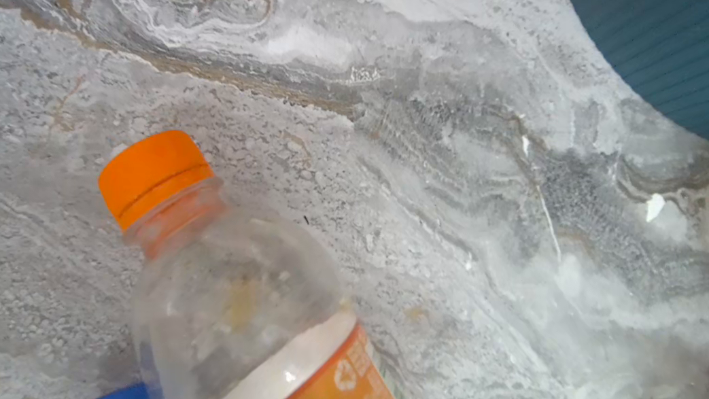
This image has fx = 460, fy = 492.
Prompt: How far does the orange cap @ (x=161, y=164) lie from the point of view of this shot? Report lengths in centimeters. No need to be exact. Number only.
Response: 13

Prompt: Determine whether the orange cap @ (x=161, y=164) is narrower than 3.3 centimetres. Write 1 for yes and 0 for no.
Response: 1

